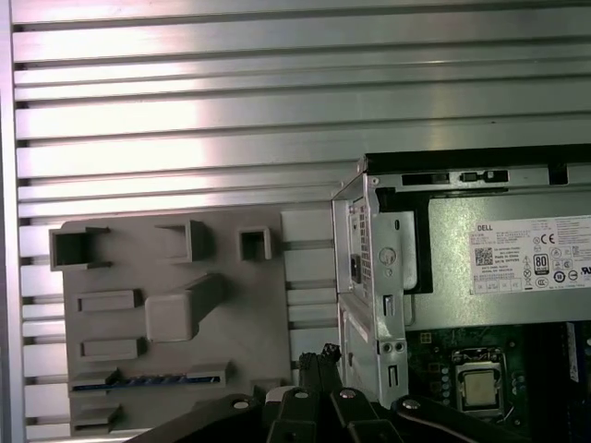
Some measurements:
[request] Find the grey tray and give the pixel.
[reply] <250, 305>
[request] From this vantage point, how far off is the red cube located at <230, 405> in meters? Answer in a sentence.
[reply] I can't answer that: there isn't a red cube in the photo.
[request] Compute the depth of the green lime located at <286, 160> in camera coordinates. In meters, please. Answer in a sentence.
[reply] This image doesn't seem to have a green lime in it.
